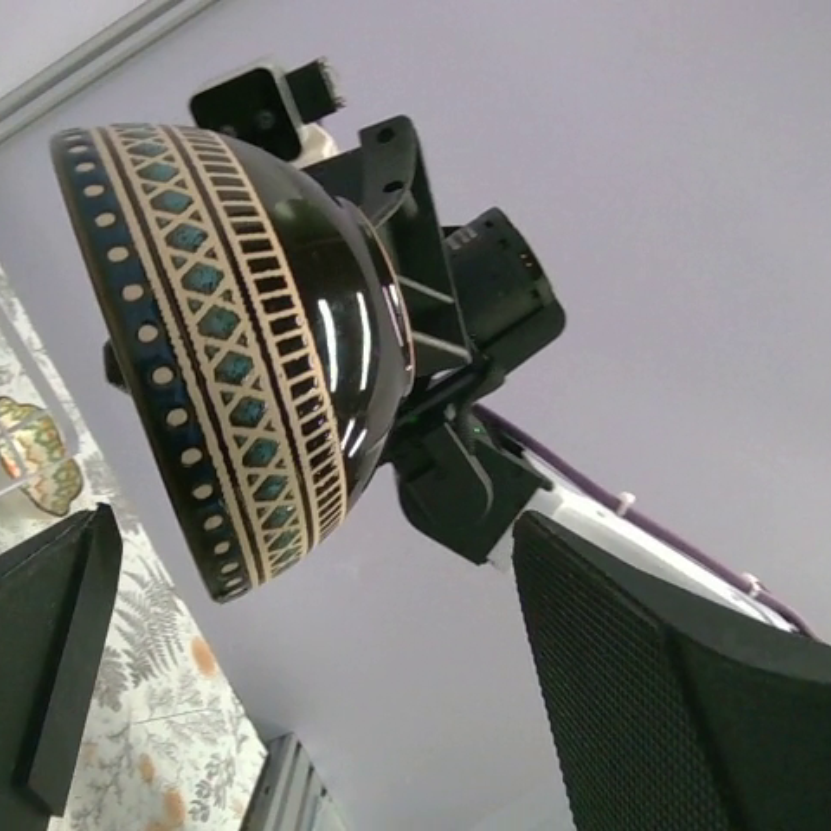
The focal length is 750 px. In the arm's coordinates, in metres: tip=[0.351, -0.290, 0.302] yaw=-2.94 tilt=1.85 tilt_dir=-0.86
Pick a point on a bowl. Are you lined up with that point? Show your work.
Bowl: pixel (243, 276)
Where the gripper would land if lowered straight down: (309, 517)
Offset right in the image ≈ -0.047 m
Offset up in the image ≈ -0.006 m (as if seen from straight overhead; perspective puts the point's pixel above the landing spot)
Image right, in the arm's axes = (cos(yaw), sin(yaw)) = (cos(-2.94), sin(-2.94)) = (-0.980, -0.200)
Image up, in the arm's axes = (-sin(yaw), cos(yaw)) = (0.200, -0.980)
Move = offset right · image right + offset up · image up = -0.047 · (-0.980, -0.200) + (-0.006) · (0.200, -0.980) = (0.045, 0.015) m
Target = tip + move = (0.351, -0.290) + (0.045, 0.015) = (0.396, -0.275) m
Distance to move = √(0.045² + 0.015²) = 0.047 m
Lined up (within 0.02 m)? 0.047 ≥ 0.02, so no
